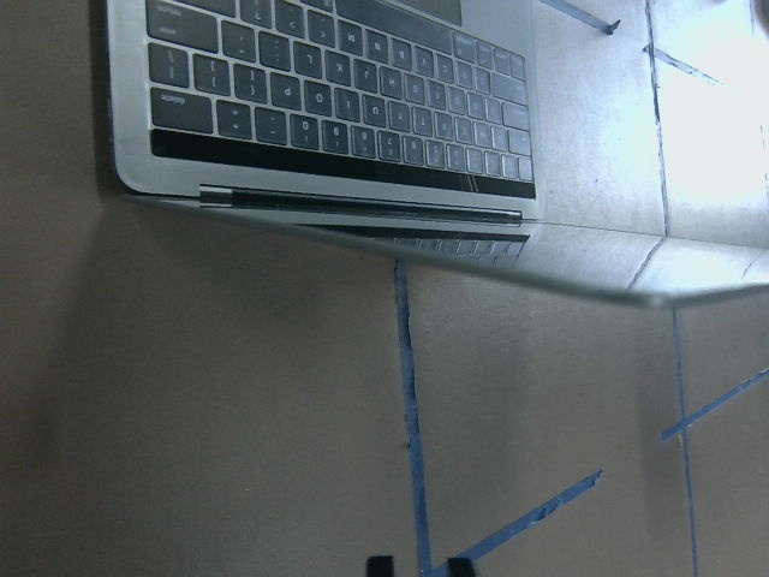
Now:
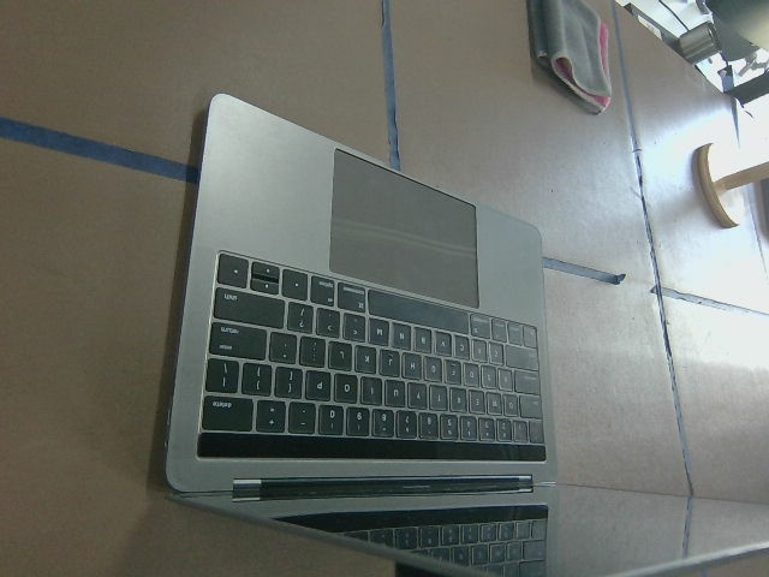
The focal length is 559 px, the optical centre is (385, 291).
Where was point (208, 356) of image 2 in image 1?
[147, 39]
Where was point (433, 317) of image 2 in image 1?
[411, 30]
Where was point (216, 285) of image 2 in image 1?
out of view
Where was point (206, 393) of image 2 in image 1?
[151, 84]
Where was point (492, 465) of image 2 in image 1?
[480, 202]
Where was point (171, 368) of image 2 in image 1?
[103, 50]
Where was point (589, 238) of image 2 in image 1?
out of view
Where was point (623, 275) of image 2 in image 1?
[615, 26]
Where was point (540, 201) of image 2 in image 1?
out of view
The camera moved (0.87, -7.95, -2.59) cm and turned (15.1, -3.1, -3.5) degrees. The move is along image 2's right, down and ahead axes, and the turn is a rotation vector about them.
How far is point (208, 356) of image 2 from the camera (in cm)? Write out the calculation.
In image 1: (147, 39)
Lens distortion: small
Corrected for the turn = (147, 39) rotated by (-15.1, 3.1, 3.5) degrees = (209, 192)
Shift in y = 192 − 356 = -164 px
Pixels from centre = 192 − 291 = -99 px
Depth = (focal length × move down − pixels from centre × move ahead) / shift = (559 × (-7.95) − (-99) × (-2.59)) / (-164) = (-4444.05 − 256.41) / (-164) = -4700.46 / (-164) = 28.7 cm
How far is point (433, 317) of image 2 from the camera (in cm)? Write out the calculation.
In image 1: (411, 30)
Lens distortion: small
Corrected for the turn = (411, 30) rotated by (-15.1, 3.1, 3.5) degrees = (449, 195)
Shift in y = 195 − 317 = -122 px
Pixels from centre = 195 − 291 = -96 px
Depth = (focal length × move down − pixels from centre × move ahead) / shift = (559 × (-7.95) − (-96) × (-2.59)) / (-122) = (-4444.05 − 248.64) / (-122) = -4692.69 / (-122) = 38.5 cm
